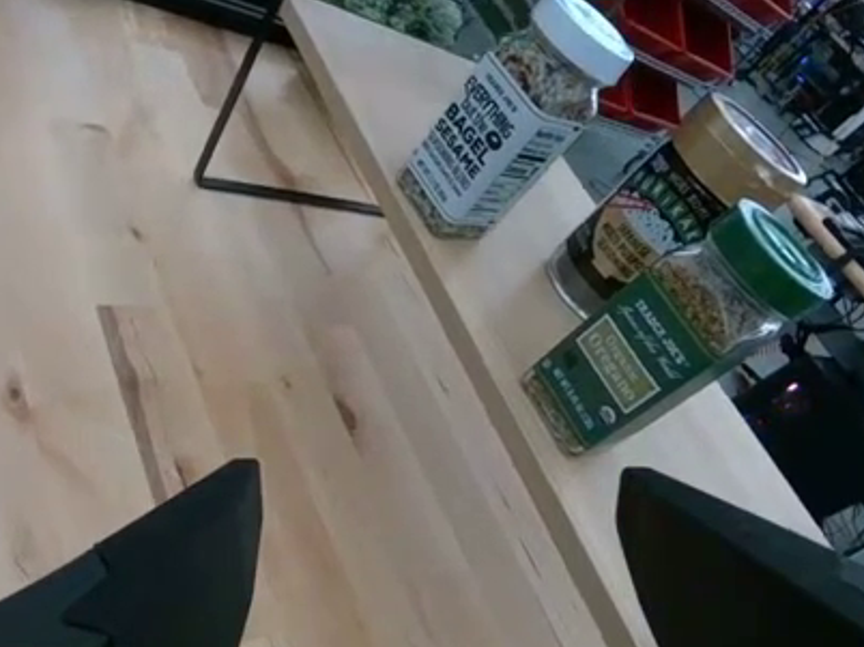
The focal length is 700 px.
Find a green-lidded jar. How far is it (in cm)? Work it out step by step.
Pixel: (712, 302)
Endpoints: (547, 420), (796, 240)
Size in the image = sqrt((796 - 547)**2 + (420 - 240)**2) = 307 px
True size ~ 10.9 cm
Depth = focal length * true size / size in the image = 700 * 10.9 / 307 = 24.9 cm
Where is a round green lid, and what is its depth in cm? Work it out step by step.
Pixel: (779, 271)
Endpoints: (728, 212), (811, 309)
Size in the image = sqrt((811 - 728)**2 + (309 - 212)**2) = 128 px
True size ~ 4.1 cm
Depth = focal length * true size / size in the image = 700 * 4.1 / 128 = 22.4 cm
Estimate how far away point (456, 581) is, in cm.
41.0
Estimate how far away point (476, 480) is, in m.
0.470
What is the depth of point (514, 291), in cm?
34.1
